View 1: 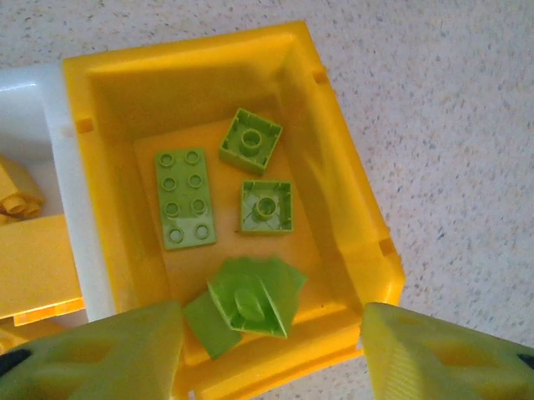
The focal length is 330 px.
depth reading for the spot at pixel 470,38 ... 28.2 centimetres
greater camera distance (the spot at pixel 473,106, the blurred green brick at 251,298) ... the spot at pixel 473,106
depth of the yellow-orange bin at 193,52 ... 15.5 centimetres
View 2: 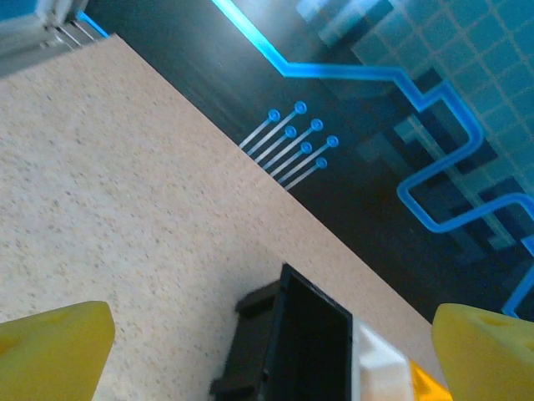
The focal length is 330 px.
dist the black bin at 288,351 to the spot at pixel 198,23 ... 45.2 centimetres
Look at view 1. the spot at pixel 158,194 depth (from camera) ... 20.9 centimetres
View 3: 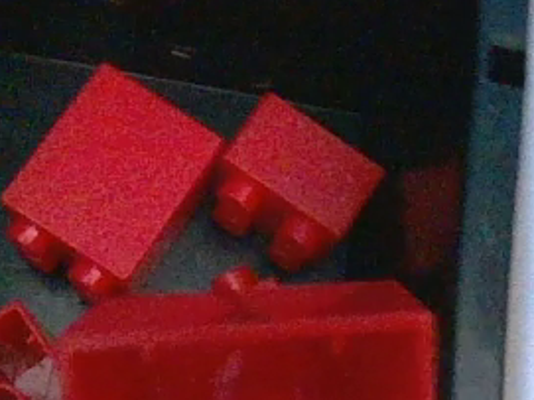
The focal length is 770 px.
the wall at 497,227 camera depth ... 12.5 centimetres
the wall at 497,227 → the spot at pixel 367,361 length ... 6.9 centimetres
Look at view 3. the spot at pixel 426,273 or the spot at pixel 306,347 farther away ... the spot at pixel 426,273
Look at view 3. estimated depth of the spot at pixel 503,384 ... 11.7 centimetres
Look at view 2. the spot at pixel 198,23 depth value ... 44.7 centimetres
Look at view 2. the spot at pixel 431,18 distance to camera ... 38.5 centimetres
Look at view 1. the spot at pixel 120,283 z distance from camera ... 12.7 centimetres
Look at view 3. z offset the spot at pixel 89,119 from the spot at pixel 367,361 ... 10.5 centimetres
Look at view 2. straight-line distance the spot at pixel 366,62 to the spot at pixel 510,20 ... 16.1 centimetres
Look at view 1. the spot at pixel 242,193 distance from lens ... 19.6 centimetres
